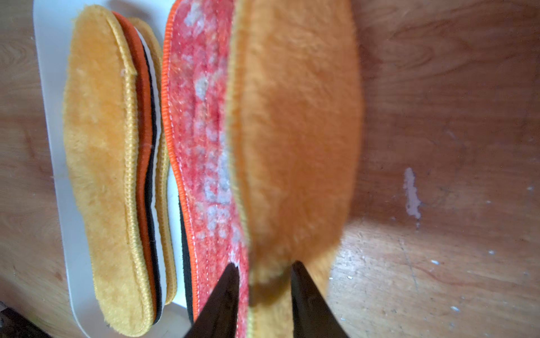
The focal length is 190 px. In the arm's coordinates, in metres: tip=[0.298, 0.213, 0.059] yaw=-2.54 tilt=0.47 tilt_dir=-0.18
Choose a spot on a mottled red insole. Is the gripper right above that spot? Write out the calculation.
Mottled red insole: at (197, 34)
Spot straight below the gripper: (286, 230)
Offset right in the picture ~ -0.048 m
Offset up in the picture ~ 0.116 m
Picture right, in the arm's axes = (cos(yaw), sin(yaw)) = (cos(-2.54), sin(-2.54)) = (-0.824, -0.566)
Picture up, in the arm's axes = (-sin(yaw), cos(yaw)) = (0.566, -0.824)
Move = offset right * picture right + offset up * picture up = -0.048 * (-0.824, -0.566) + 0.116 * (0.566, -0.824) = (0.105, -0.068) m
Goal = tip + move = (0.298, 0.213) + (0.105, -0.068) = (0.403, 0.145) m
Distance to move = sqrt(0.105**2 + (-0.068)**2) = 0.125 m
Lined up (within 0.02 m)? 0.125 >= 0.02, so no
